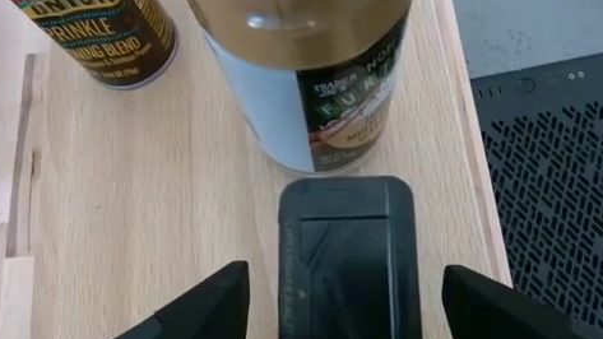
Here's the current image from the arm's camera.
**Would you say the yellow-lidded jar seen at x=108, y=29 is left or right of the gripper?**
Left.

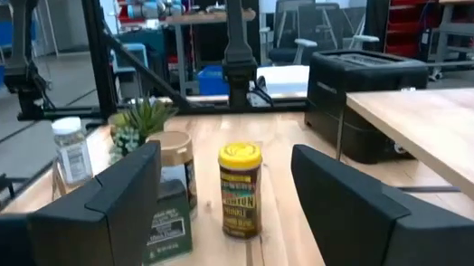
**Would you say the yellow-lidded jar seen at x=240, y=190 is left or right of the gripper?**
Right.

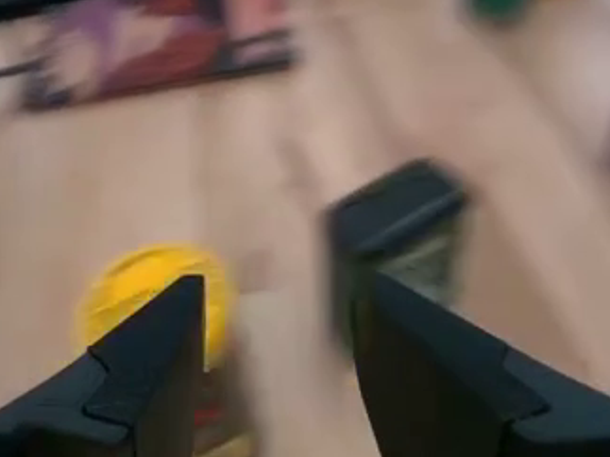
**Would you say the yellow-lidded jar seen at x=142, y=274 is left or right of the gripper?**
Left.

